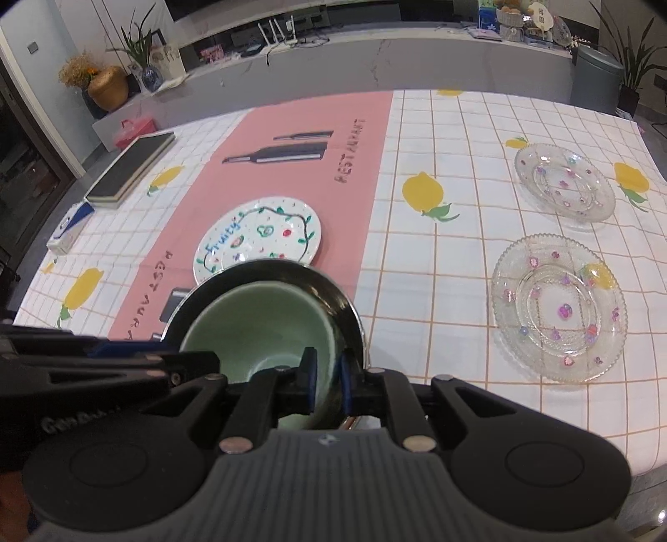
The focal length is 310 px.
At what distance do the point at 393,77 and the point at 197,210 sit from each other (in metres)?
1.343

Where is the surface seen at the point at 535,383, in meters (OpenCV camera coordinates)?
(0.168, 0.083, 0.203)

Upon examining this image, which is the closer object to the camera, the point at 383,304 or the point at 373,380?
the point at 373,380

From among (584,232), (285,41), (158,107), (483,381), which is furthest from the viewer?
(158,107)

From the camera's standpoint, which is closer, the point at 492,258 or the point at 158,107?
the point at 492,258

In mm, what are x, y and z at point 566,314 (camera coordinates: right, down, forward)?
(215, 31, 222)

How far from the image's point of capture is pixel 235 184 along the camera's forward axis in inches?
16.85

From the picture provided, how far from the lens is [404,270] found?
0.289 metres

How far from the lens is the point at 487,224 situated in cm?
29.8

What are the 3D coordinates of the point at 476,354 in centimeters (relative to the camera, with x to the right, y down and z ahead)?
(12.1, 6.0, 23.0)

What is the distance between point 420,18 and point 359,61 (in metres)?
0.505

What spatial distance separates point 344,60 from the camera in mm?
1247

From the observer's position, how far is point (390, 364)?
243mm

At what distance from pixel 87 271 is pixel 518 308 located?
23.71 inches

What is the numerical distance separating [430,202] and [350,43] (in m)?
1.334

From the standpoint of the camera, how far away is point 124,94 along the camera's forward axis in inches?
64.36

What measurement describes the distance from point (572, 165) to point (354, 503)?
0.473m

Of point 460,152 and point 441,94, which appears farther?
point 441,94

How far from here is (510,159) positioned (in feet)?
1.139

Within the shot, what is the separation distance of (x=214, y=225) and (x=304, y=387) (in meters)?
0.318

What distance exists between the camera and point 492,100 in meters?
0.442

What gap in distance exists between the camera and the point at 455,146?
1.248ft

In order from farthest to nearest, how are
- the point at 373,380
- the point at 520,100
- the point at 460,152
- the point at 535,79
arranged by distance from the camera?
the point at 535,79, the point at 520,100, the point at 460,152, the point at 373,380
